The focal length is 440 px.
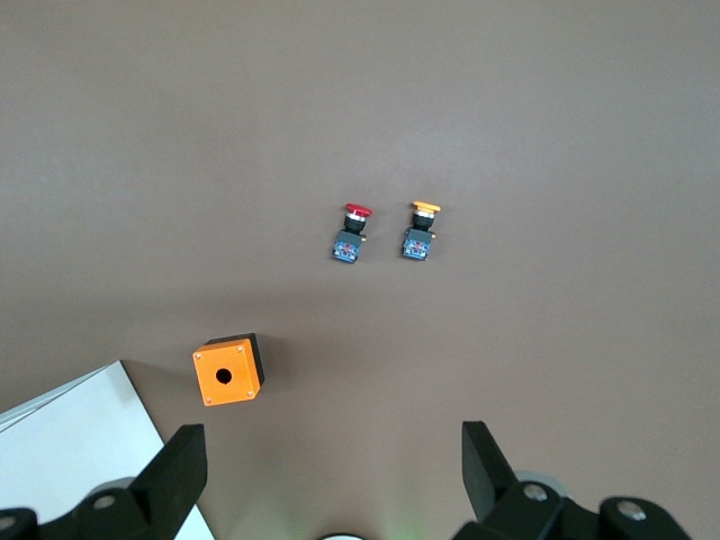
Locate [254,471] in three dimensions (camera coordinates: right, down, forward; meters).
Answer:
(-0.168, 0.313, 0.676)

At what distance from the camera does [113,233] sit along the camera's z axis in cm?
62.8

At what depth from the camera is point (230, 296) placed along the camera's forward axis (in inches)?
25.11

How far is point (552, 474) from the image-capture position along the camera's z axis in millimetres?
669

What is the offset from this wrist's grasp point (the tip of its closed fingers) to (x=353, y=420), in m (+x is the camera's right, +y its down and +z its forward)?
(-0.002, 0.166, 0.498)

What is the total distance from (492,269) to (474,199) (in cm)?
10.3

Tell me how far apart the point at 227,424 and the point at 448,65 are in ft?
2.009

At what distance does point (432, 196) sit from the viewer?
2.011 feet

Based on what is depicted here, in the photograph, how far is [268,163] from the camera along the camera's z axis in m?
0.611

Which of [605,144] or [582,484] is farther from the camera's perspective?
[582,484]

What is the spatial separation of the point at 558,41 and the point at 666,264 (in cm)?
34.9

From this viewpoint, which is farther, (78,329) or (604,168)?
(78,329)

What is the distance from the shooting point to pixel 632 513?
0.094 metres

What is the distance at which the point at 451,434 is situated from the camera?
2.173ft

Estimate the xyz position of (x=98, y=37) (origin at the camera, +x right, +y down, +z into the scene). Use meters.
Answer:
(-0.361, -0.320, 0.589)

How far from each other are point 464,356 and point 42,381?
2.105 ft

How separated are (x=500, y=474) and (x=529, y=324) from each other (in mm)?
562

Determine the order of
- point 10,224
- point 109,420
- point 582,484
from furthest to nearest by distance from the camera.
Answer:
point 582,484 > point 10,224 > point 109,420

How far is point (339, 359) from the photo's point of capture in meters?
0.649

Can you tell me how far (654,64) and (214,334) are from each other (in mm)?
722

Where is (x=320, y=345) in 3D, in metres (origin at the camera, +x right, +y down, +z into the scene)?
(-0.063, 0.110, 0.646)

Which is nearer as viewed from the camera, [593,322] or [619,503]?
[619,503]

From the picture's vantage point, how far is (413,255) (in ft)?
1.963

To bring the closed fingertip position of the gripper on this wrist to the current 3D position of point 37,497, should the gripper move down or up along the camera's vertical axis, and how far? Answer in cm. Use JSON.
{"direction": "down", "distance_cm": 16.9}

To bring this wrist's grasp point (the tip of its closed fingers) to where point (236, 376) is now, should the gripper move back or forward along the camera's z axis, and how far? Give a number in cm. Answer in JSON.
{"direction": "forward", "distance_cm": 42.5}

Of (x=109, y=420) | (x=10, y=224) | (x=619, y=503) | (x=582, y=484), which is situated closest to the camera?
(x=619, y=503)

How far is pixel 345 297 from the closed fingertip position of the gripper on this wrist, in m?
0.472
